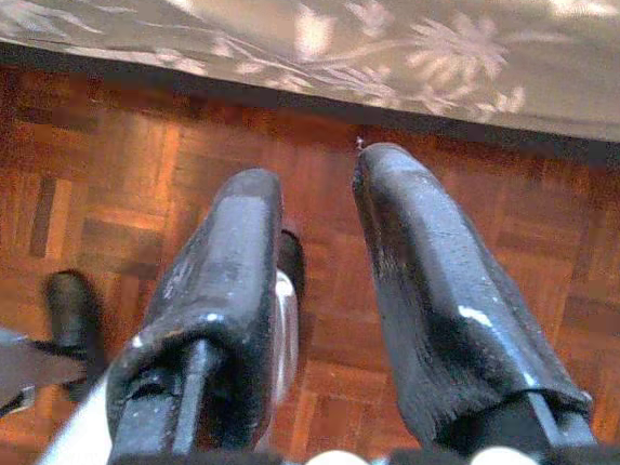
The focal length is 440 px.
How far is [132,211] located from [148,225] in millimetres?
34

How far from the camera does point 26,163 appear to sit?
69.0cm

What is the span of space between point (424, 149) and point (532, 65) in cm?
32.5

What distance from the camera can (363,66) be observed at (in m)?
0.40

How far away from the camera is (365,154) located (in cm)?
9.1

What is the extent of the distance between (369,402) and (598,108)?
1.804 feet

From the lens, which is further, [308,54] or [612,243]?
[612,243]

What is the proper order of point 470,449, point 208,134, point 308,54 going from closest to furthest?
point 470,449 < point 308,54 < point 208,134

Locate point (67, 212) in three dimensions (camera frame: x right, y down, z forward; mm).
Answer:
(-394, -33, 696)

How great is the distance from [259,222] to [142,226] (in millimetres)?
684

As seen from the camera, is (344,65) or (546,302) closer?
(344,65)

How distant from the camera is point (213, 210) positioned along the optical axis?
73 mm

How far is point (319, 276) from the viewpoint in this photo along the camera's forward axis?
71.1 centimetres

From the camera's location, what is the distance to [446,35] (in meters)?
0.34

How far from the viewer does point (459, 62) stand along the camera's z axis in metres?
0.37

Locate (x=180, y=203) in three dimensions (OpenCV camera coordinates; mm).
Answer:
(-211, -46, 696)

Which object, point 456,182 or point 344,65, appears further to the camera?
point 456,182

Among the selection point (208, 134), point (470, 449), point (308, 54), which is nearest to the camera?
point (470, 449)

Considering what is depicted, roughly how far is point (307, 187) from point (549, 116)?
1.156 feet

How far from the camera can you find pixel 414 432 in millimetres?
72

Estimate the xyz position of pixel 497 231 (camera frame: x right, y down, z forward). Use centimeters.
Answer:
(30.5, -0.1, 70.4)

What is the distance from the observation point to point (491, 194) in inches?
27.33

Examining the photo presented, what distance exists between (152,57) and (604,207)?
704 millimetres
